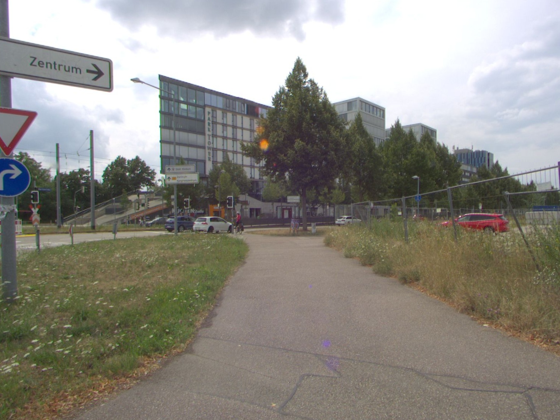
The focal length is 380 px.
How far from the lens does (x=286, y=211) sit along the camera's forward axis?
68.3 metres

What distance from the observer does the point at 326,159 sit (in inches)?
1333

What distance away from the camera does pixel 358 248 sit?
12.9 meters

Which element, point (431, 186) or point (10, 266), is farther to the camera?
point (431, 186)

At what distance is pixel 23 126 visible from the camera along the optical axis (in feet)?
20.4

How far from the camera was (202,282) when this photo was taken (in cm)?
754

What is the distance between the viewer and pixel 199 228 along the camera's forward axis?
32161 millimetres

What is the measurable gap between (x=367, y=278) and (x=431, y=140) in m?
53.3

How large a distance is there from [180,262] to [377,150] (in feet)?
114

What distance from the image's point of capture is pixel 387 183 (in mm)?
40260

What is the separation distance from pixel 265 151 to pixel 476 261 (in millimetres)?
24646

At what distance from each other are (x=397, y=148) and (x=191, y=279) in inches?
1729

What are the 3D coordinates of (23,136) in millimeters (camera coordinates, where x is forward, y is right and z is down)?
(6235, -4128, -1141)

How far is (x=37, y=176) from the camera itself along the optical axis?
21.8 feet

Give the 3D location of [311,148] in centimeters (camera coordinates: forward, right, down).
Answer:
(3186, 269, -493)

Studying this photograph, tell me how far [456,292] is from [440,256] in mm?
1464

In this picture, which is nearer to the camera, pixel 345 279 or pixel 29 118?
pixel 29 118

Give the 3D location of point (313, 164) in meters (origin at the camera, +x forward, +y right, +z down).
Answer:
(30.03, 2.71, -3.46)

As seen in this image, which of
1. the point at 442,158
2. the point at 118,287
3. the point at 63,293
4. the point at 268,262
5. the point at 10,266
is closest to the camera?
the point at 63,293

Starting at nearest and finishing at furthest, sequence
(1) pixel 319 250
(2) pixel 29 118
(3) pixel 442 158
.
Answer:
(2) pixel 29 118 → (1) pixel 319 250 → (3) pixel 442 158

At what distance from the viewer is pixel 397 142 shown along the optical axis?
4860 centimetres

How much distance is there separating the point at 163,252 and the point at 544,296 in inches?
491

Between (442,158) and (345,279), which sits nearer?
(345,279)
